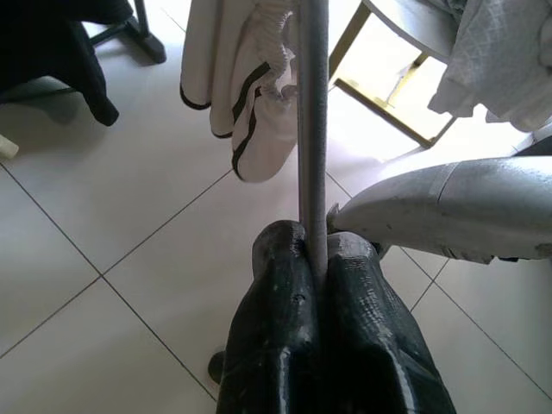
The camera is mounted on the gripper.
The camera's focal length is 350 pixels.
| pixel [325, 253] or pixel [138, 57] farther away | Pixel [138, 57] |
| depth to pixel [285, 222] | 3.5 inches |
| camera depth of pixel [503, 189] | 13.1 inches |
